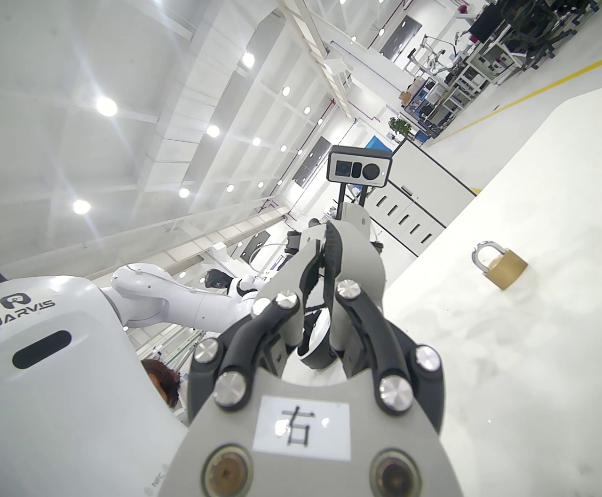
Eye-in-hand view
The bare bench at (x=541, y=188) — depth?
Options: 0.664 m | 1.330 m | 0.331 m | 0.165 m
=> 0.331 m
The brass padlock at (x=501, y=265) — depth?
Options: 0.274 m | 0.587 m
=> 0.274 m
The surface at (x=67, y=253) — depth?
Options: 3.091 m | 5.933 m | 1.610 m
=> 3.091 m
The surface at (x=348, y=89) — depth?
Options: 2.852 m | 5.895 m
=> 5.895 m
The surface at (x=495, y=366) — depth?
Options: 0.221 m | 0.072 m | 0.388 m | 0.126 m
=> 0.221 m
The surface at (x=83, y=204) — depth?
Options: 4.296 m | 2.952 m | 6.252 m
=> 2.952 m
